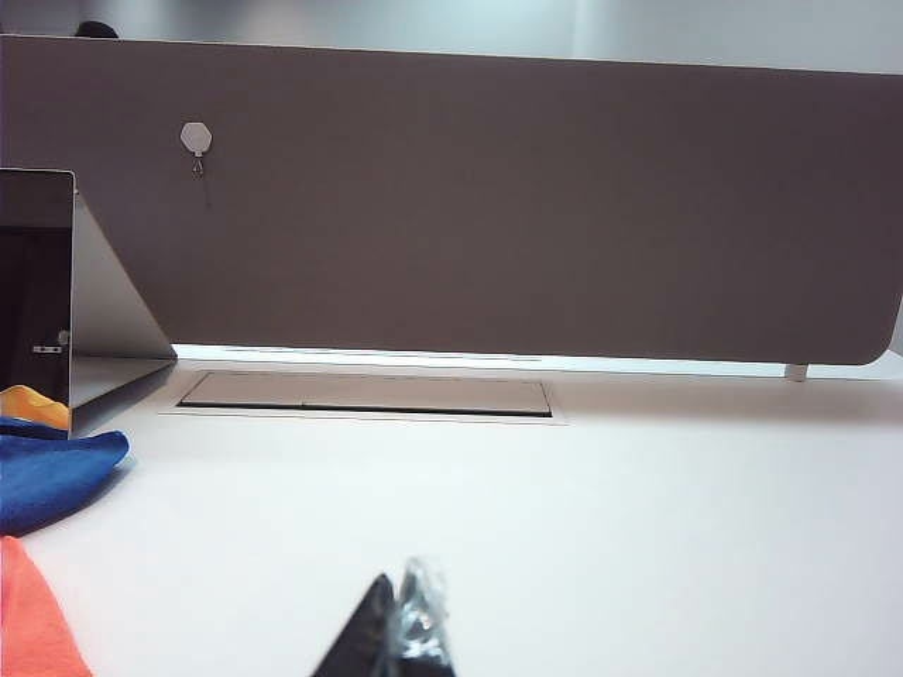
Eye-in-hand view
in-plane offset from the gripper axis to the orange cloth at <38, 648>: left 200 millimeters; down 212 millimeters
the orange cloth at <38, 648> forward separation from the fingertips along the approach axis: 120 millimeters
